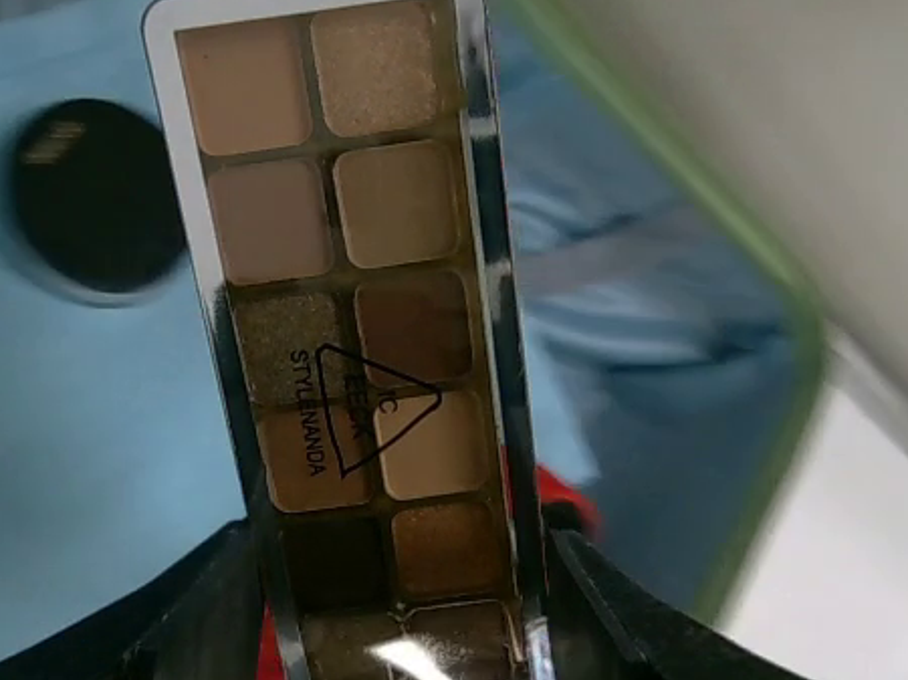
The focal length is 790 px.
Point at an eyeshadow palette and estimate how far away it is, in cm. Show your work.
Pixel: (329, 122)
Edges: (218, 369), (518, 329)
Apparent span = √((518 − 218)² + (369 − 329)²) = 303 px
Actual span ≈ 4.7 cm
Distance = focal length × actual span / apparent span = 790 × 4.7 / 303 = 12.3 cm
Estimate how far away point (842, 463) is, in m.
0.557
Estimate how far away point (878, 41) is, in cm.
39.0
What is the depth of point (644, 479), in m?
0.408
